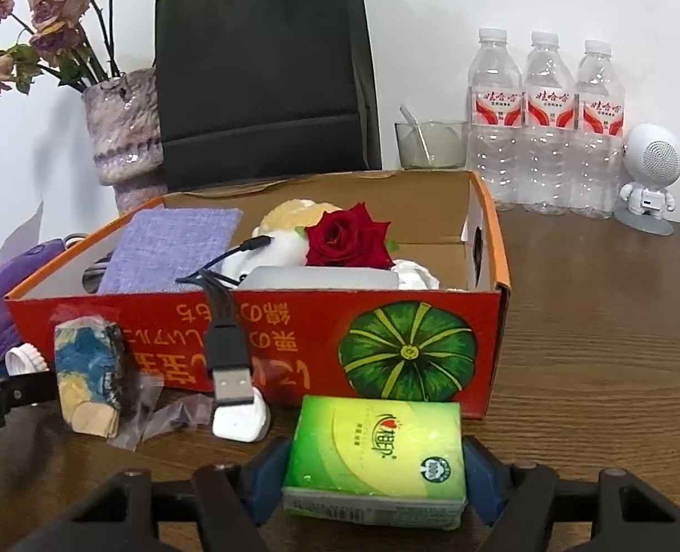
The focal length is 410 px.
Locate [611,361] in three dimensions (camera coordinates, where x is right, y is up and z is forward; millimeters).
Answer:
(163, -46, 207)

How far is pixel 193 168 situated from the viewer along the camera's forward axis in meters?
0.484

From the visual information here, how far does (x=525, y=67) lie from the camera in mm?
418

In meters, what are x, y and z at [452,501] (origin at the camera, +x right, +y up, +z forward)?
(0.034, -0.069, 0.111)

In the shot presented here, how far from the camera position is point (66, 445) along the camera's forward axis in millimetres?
197

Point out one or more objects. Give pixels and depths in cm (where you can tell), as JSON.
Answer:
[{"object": "blue-yellow wrapped packet", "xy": [90, 380], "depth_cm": 20.2}, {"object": "purple woven cloth", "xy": [173, 249], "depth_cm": 29.7}, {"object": "brown wooden table", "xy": [652, 347], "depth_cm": 21.3}, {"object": "white plug adapter", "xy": [239, 419], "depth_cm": 18.8}, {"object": "green pocket tissue pack", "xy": [373, 458], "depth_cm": 12.5}, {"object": "black cable", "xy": [217, 291]}]

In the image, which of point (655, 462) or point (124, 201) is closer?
point (655, 462)

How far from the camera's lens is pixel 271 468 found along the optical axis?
0.108 meters

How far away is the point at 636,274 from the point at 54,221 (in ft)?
3.284

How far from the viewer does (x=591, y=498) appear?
72 millimetres

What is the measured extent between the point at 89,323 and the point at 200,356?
0.072 m

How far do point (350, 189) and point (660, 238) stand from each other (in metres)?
0.364

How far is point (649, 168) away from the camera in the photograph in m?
0.379

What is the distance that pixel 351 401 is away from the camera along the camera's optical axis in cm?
14.4

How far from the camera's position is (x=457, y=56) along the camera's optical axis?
1.496ft

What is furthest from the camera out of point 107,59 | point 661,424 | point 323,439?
point 107,59

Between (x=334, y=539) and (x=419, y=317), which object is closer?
(x=334, y=539)

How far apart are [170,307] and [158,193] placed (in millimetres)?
422
